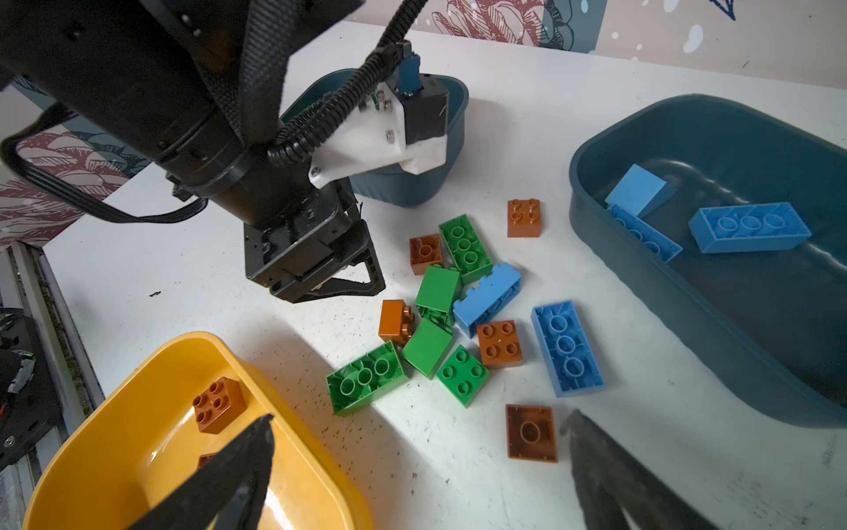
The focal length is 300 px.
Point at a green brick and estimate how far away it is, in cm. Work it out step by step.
Pixel: (375, 374)
Edge pixels: (331, 399), (400, 360)
Span in pixels = √((400 − 331)² + (399 − 360)²) = 79 px
Real span ≈ 6.4 cm
Distance = focal length × real span / span in pixels = 300 × 6.4 / 79 = 24.3 cm
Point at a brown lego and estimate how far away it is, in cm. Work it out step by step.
Pixel: (530, 431)
Edge pixels: (507, 434), (554, 432)
Span in pixels = √((554 − 507)² + (434 − 432)²) = 47 px
Real span ≈ 3.2 cm
Distance = focal length × real span / span in pixels = 300 × 3.2 / 47 = 20.4 cm
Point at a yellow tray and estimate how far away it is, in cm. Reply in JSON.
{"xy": [128, 457], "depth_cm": 26.0}
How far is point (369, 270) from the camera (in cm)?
20.9
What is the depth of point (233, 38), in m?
0.10
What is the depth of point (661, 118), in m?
0.28
